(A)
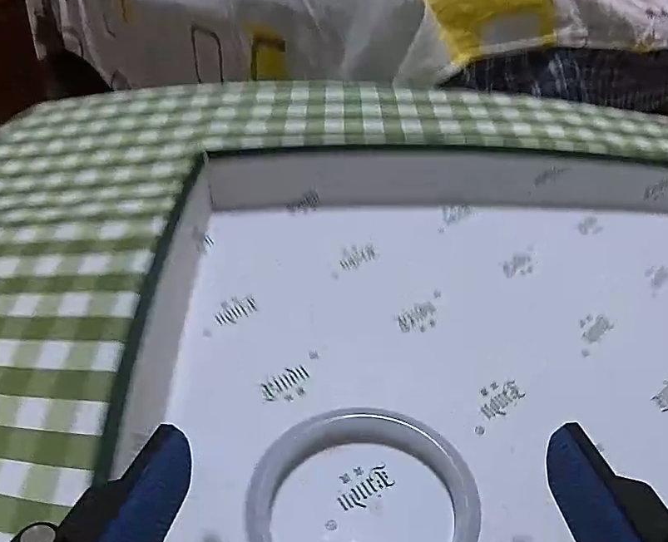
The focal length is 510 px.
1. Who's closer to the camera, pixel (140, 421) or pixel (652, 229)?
pixel (140, 421)
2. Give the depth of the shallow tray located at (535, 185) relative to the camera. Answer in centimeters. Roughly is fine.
25
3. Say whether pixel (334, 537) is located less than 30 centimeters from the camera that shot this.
Yes
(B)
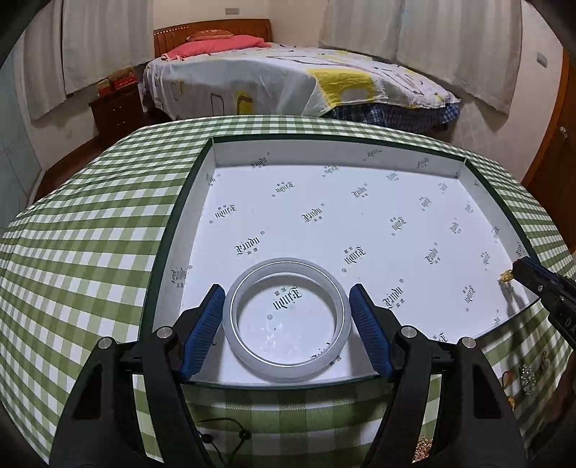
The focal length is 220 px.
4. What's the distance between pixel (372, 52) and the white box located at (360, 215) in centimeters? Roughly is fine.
183
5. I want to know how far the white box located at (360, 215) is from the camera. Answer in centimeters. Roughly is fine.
18
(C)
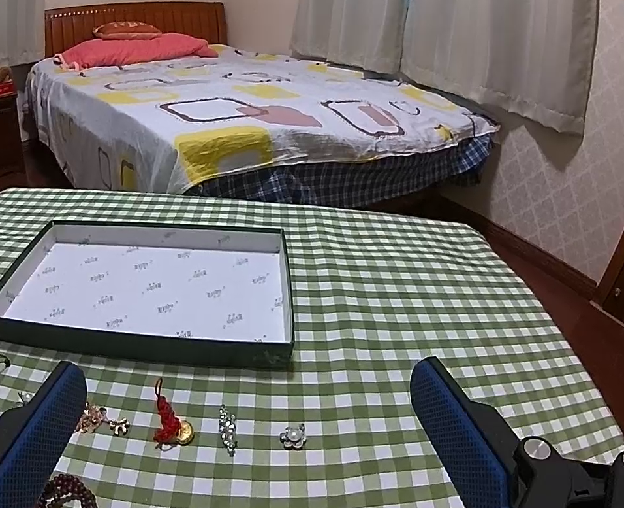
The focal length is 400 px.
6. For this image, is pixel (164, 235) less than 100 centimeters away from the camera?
Yes
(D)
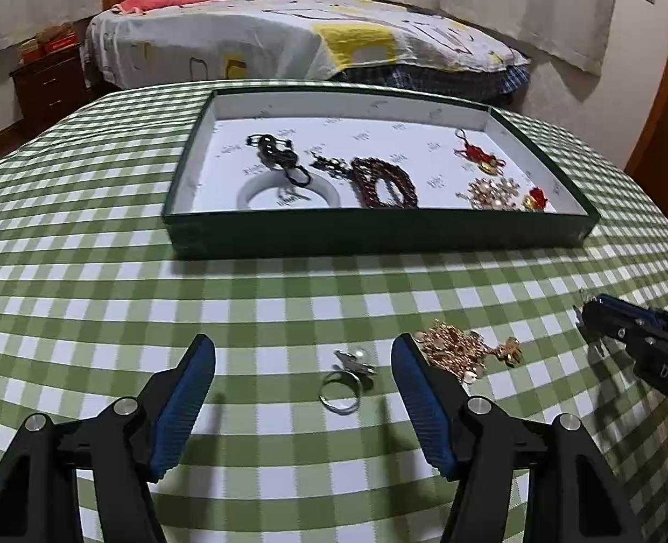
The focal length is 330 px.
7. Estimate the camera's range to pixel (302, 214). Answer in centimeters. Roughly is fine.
17
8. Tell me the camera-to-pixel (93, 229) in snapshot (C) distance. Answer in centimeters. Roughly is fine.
49
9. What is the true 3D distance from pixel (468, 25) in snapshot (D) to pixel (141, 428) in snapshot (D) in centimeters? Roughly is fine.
196
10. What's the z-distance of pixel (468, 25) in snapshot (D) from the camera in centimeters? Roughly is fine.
128
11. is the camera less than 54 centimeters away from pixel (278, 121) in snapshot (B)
Yes
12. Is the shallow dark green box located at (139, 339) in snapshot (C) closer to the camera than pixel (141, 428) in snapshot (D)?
No
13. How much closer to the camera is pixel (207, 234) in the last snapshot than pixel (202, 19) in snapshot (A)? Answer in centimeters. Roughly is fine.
52
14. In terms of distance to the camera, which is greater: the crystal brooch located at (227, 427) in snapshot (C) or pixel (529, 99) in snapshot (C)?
pixel (529, 99) in snapshot (C)
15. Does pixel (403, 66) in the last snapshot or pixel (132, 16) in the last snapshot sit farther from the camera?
pixel (132, 16) in the last snapshot
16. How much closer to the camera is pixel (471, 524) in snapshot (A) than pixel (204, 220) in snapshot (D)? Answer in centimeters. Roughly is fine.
3
